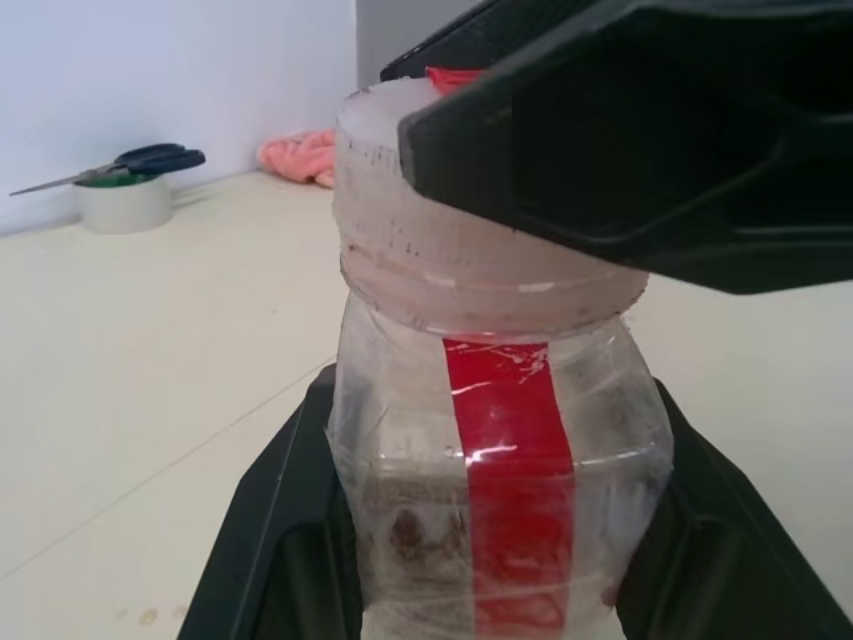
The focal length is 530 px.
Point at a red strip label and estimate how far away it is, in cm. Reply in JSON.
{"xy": [513, 439], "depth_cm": 5.7}
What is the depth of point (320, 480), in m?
0.063
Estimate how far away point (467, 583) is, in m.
0.064
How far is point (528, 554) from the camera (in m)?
0.061
